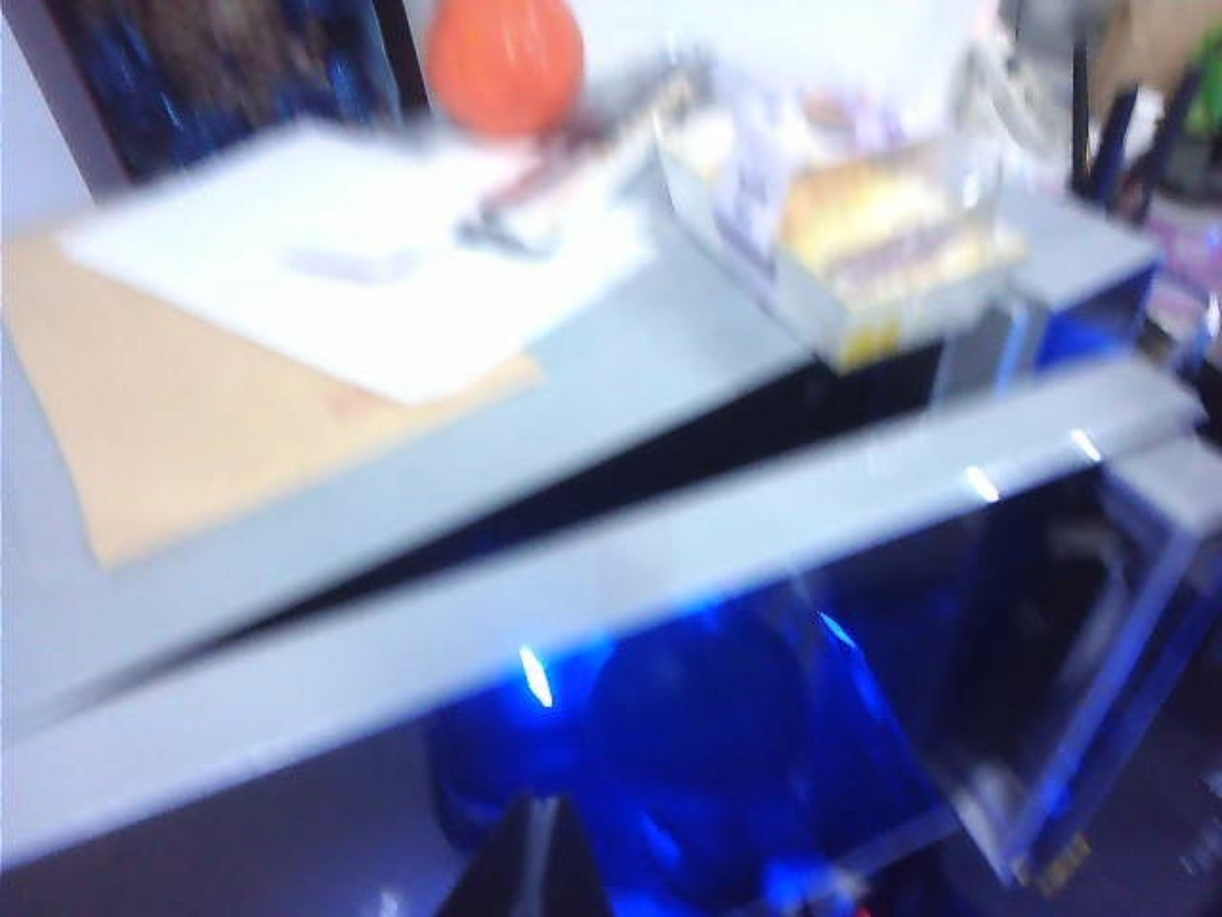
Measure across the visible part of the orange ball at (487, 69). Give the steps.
Physical size ≈ 7.5 cm
Edge pixels: (426, 69), (585, 69)
Size in the image = 585 - 426 = 159 px
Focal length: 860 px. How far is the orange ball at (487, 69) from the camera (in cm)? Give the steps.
Depth = focal length · physical size / size in the image = 860 · 7.5 / 159 = 40.6 cm
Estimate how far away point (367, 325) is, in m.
0.318
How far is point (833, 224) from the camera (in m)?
0.293
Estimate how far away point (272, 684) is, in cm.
21.2
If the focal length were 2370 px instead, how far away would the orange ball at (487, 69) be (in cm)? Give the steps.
Depth = focal length · physical size / size in the image = 2370 · 7.5 / 159 = 111.8 cm
